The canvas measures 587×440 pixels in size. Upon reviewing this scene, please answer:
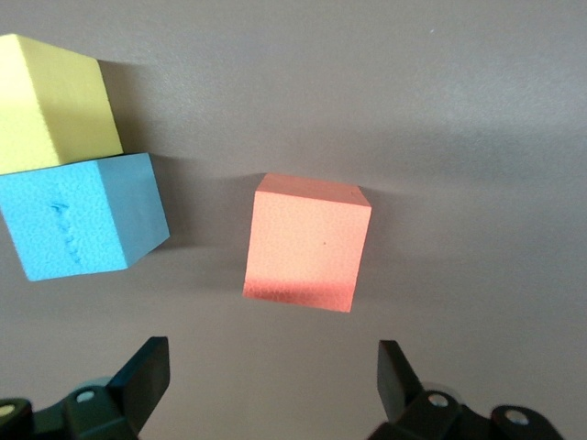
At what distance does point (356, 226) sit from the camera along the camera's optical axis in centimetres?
18.1

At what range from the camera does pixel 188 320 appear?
10.52 inches

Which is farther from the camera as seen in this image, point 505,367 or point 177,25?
point 505,367

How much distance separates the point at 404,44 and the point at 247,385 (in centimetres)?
26.7

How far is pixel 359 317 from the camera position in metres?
0.262

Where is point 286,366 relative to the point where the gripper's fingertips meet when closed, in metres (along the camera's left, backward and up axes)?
(-0.003, -0.111, -0.048)

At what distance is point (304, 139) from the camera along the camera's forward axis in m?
0.229

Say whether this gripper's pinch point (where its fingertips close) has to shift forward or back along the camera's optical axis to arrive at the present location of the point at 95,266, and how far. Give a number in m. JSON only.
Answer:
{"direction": "forward", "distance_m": 0.027}

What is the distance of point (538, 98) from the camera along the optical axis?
217mm

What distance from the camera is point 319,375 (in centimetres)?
27.7

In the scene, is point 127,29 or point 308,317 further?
point 308,317

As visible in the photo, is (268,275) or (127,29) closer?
(268,275)

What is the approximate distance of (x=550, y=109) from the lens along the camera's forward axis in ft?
0.717

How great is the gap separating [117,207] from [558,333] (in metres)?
0.311

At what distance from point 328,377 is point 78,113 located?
247 mm

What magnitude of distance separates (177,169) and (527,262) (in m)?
0.249

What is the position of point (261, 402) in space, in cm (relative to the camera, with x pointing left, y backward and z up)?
(2.8, -28.5, -14.5)

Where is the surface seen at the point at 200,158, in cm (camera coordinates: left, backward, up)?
(6.3, -23.4, 4.3)

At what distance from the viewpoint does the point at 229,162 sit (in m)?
0.234

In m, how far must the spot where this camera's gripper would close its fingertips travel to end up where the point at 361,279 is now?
0.108

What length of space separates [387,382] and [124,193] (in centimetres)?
16.5

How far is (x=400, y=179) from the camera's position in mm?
233

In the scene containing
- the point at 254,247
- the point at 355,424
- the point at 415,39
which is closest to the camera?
the point at 254,247

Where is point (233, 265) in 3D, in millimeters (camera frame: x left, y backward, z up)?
(45, -254, -30)

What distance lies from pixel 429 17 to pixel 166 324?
272 millimetres

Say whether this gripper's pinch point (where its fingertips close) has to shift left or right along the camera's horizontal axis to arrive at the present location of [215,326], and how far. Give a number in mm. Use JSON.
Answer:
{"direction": "left", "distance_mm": 51}

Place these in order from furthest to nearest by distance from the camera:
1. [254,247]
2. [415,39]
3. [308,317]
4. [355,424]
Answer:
[355,424] > [308,317] > [415,39] > [254,247]
